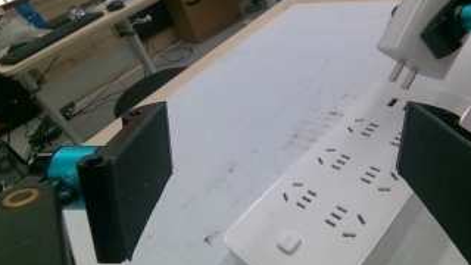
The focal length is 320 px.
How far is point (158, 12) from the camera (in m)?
2.595
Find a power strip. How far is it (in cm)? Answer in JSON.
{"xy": [314, 239], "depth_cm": 20.1}
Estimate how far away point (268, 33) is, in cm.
58.3
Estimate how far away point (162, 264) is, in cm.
25.3
